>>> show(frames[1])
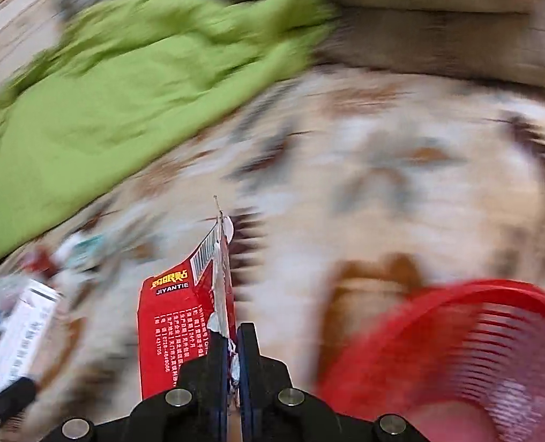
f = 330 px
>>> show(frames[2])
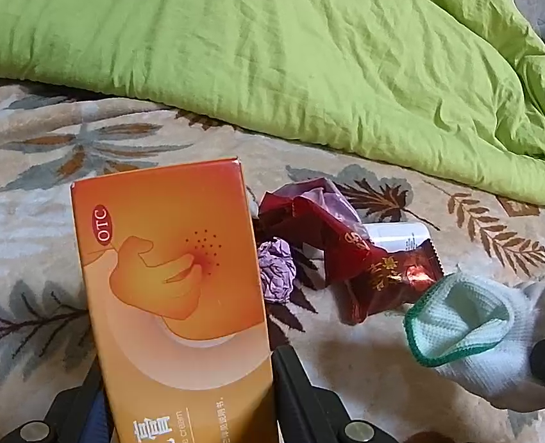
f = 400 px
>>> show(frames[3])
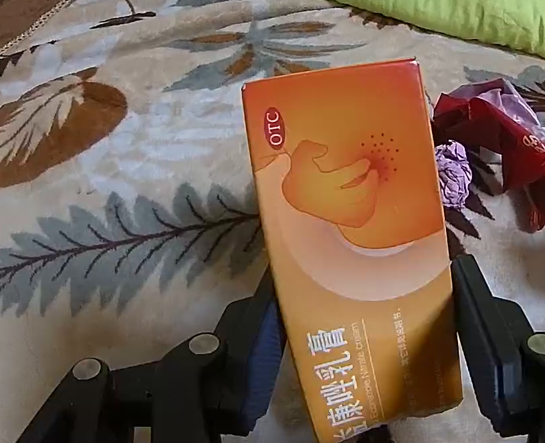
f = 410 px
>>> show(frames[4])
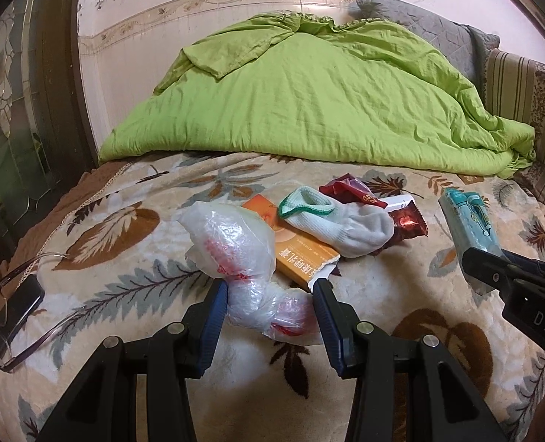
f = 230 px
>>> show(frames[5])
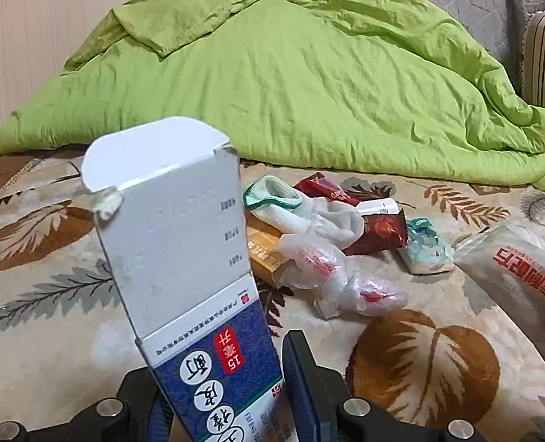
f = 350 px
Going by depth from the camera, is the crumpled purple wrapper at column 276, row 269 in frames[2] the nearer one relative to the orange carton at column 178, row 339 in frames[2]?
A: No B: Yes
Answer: A: No
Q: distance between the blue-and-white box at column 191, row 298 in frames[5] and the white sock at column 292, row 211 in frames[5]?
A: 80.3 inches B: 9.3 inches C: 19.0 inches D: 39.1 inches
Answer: B: 9.3 inches
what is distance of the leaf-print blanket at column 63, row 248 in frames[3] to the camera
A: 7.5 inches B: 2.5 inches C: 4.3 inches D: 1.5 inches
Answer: A: 7.5 inches
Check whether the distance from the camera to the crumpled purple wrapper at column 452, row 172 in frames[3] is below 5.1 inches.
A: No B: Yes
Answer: A: No
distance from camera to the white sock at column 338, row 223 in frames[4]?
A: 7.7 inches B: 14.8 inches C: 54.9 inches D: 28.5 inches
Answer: A: 7.7 inches
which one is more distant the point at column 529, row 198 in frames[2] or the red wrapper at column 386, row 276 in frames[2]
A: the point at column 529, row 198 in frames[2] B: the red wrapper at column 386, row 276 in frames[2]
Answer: A: the point at column 529, row 198 in frames[2]
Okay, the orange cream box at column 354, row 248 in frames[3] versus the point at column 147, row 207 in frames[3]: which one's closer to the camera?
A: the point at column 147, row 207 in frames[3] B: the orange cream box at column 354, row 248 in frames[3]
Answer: B: the orange cream box at column 354, row 248 in frames[3]
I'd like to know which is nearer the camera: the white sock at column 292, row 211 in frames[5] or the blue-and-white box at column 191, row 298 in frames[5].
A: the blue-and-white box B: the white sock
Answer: A: the blue-and-white box
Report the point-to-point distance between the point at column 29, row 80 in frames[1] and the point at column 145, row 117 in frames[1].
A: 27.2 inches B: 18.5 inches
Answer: B: 18.5 inches
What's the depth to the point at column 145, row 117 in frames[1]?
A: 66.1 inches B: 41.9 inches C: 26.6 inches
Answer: C: 26.6 inches
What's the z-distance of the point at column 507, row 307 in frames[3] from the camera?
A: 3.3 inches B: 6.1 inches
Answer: A: 3.3 inches
